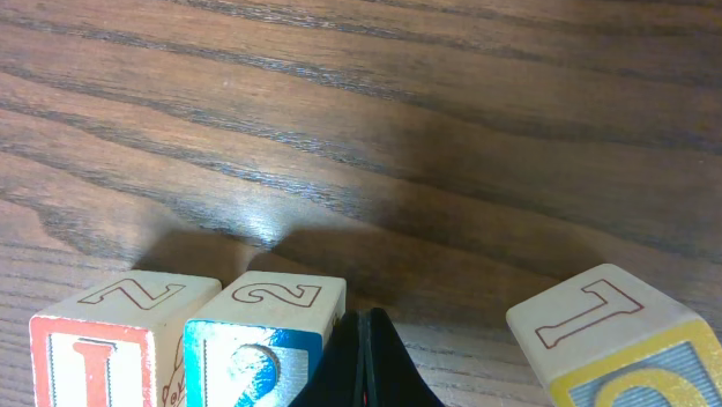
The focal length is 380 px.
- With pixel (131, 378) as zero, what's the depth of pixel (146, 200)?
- 2.8 cm.
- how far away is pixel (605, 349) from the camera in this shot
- 6.8 cm.
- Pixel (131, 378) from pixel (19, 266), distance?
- 7.0 cm.
